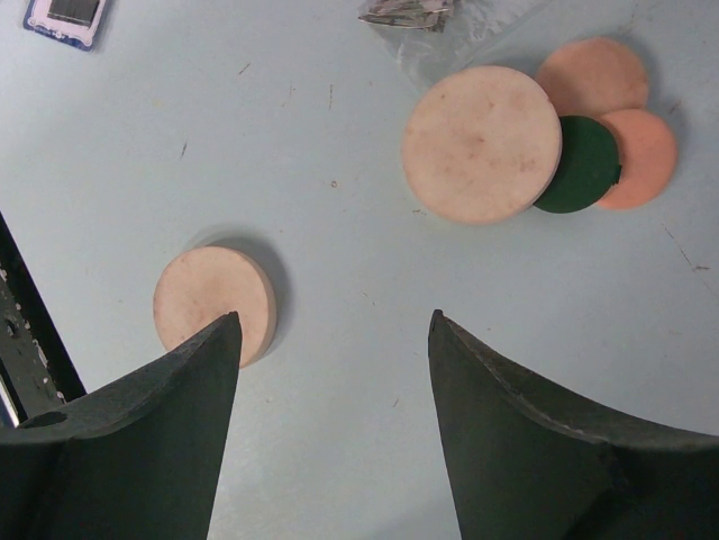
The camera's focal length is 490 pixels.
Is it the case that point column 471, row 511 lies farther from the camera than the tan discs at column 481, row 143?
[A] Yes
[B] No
[B]
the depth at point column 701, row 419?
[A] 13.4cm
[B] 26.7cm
[B]
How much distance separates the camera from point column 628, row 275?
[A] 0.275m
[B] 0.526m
[A]
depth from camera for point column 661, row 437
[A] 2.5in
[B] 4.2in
[A]
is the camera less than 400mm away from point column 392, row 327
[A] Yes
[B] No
[A]
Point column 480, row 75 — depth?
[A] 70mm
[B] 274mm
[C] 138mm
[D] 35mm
[B]
